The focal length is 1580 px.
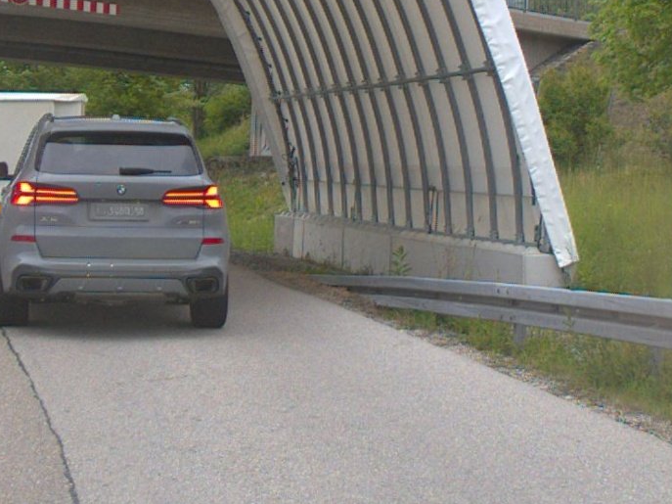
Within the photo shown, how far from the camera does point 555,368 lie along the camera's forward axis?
1175cm

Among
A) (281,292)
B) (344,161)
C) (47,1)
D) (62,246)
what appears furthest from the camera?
(47,1)

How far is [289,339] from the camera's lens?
1304 centimetres

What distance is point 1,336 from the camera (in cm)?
1269

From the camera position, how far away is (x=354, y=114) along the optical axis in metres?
22.1

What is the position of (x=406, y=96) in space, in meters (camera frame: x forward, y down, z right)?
(19.75, -1.85, 0.88)

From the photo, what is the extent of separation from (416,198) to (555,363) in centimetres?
884

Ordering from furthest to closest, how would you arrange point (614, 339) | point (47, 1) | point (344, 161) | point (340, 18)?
point (47, 1) > point (344, 161) > point (340, 18) > point (614, 339)

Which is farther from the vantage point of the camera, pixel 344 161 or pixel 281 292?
pixel 344 161

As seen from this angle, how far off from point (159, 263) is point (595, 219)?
6.38 m

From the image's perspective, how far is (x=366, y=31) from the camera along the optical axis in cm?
2036

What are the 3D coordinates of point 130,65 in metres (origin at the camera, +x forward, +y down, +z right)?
(52.38, -5.96, -6.89)

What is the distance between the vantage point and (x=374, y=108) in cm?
2112

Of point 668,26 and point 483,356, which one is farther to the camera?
point 668,26

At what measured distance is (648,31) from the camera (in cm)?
2605

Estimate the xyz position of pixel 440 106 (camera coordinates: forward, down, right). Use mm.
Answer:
(18773, -1644, 1239)

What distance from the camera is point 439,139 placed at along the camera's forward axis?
19.0m

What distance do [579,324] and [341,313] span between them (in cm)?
418

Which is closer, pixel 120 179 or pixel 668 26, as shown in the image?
pixel 120 179

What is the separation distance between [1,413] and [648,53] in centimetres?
1953

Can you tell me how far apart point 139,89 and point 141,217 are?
5088 cm

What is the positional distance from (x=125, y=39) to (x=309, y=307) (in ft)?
103

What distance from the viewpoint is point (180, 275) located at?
41.3 ft
